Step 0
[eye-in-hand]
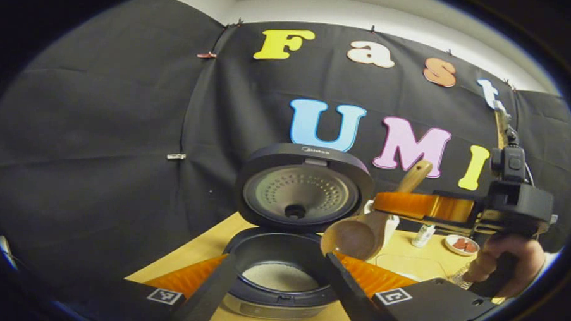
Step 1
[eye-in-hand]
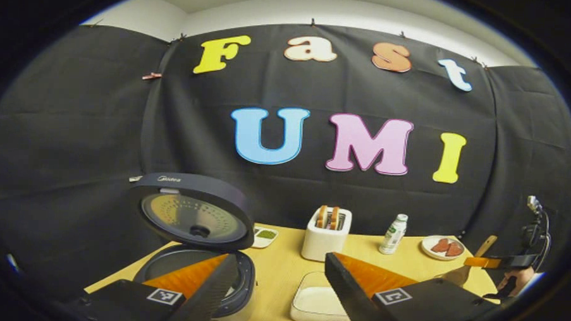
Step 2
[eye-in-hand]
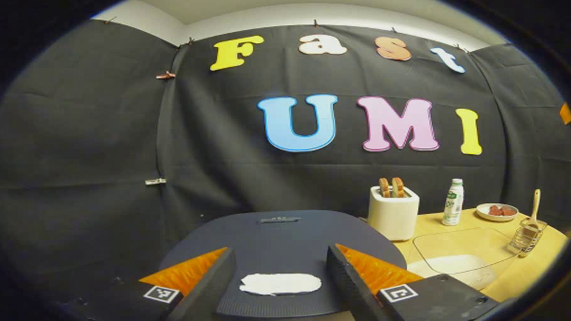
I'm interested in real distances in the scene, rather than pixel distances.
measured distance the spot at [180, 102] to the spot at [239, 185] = 53.8 cm
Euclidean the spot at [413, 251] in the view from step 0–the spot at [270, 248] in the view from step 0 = 57.6 cm
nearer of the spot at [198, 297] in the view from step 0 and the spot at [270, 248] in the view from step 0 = the spot at [198, 297] in the view from step 0
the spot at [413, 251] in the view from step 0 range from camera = 58.2 cm
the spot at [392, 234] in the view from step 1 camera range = 58.2 cm
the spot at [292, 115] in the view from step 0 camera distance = 86.8 cm
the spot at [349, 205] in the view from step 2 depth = 78.7 cm
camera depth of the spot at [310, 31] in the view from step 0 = 78.1 cm
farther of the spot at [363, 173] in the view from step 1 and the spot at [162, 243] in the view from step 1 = the spot at [162, 243] in the view from step 1
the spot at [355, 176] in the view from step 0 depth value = 29.6 cm
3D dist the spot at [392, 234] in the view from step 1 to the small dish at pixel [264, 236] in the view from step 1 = 49.0 cm
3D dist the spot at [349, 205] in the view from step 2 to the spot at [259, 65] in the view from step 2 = 79.0 cm
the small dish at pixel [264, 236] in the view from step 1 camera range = 74.4 cm
